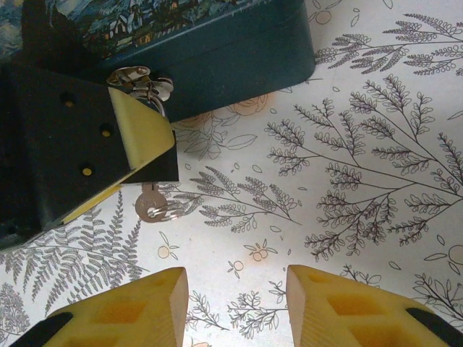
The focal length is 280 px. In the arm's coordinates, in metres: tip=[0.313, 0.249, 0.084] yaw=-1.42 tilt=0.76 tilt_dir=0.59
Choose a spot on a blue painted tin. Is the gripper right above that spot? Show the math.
Blue painted tin: at (239, 50)
Where the gripper would land: (282, 264)
Error right in the picture ≈ -0.004 m
Error up in the picture ≈ 0.102 m
Picture right, in the arm's axes = (cos(yaw), sin(yaw)) = (cos(-1.42), sin(-1.42)) = (0.150, -0.989)
Picture up, in the arm's axes = (-sin(yaw), cos(yaw)) = (0.989, 0.150)
Move = error right × picture right + error up × picture up = -0.004 × (0.150, -0.989) + 0.102 × (0.989, 0.150) = (0.100, 0.019) m
New position = tip + move = (0.313, 0.249) + (0.100, 0.019) = (0.413, 0.268) m
Distance to move = √(0.100² + 0.019²) = 0.102 m
Lined up (within 0.02 m)? 0.102 ≥ 0.02, so no
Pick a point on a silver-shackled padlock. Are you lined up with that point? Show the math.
Silver-shackled padlock: at (159, 97)
Where the gripper would land: (282, 264)
Error right in the picture ≈ -0.050 m
Error up in the picture ≈ 0.086 m
Picture right, in the arm's axes = (cos(yaw), sin(yaw)) = (cos(-1.42), sin(-1.42)) = (0.150, -0.989)
Picture up, in the arm's axes = (-sin(yaw), cos(yaw)) = (0.989, 0.150)
Move = error right × picture right + error up × picture up = -0.050 × (0.150, -0.989) + 0.086 × (0.989, 0.150) = (0.078, 0.062) m
New position = tip + move = (0.313, 0.249) + (0.078, 0.062) = (0.391, 0.311) m
Distance to move = √(0.078² + 0.062²) = 0.100 m
Lined up (within 0.02 m)? 0.100 ≥ 0.02, so no
